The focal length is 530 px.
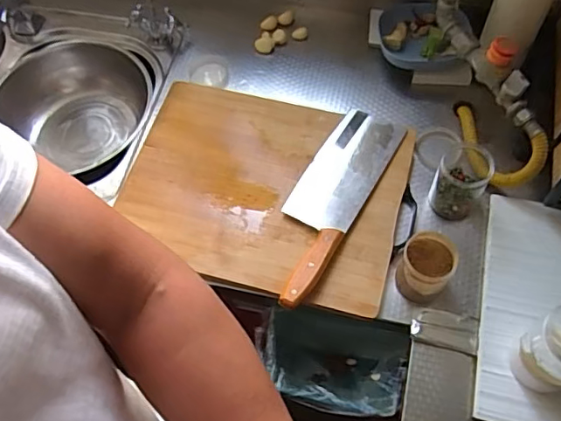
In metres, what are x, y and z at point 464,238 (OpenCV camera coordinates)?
(0.253, 0.039, 0.729)

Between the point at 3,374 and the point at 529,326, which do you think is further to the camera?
the point at 529,326

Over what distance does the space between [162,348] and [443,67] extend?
648mm

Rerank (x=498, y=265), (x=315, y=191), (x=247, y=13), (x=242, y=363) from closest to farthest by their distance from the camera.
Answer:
(x=242, y=363) → (x=498, y=265) → (x=315, y=191) → (x=247, y=13)

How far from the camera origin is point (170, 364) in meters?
0.354

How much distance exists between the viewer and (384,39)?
852mm

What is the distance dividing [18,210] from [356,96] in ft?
2.194

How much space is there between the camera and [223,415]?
35.6 centimetres

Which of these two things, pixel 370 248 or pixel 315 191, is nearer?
pixel 370 248

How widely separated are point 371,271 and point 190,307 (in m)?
0.370

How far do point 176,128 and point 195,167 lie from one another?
0.076 m

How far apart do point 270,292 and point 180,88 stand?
0.369m

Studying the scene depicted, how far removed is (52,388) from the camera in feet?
0.940

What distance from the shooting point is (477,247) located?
2.353 ft

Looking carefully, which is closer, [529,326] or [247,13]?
[529,326]

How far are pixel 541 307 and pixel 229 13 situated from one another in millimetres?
725

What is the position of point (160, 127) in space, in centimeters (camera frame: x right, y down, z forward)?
(-18.4, -12.7, 81.2)

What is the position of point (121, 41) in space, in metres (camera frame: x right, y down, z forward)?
(-0.284, -0.301, 0.941)

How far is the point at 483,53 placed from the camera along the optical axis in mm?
717

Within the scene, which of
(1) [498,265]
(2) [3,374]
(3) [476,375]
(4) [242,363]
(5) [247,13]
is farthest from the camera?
(5) [247,13]

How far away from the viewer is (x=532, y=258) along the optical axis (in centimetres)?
69.3

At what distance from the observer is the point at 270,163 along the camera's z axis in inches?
30.76

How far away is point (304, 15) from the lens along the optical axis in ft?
3.154
